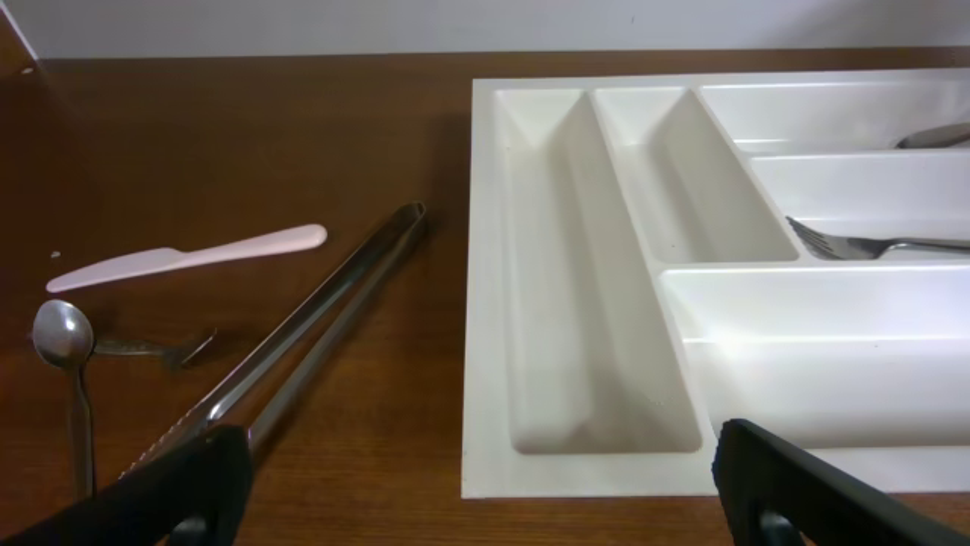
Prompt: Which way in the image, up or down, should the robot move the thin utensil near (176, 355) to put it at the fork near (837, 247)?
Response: Up.

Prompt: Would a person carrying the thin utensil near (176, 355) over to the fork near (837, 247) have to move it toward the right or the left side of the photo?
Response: Right.

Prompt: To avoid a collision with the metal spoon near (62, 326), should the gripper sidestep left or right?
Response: Right.

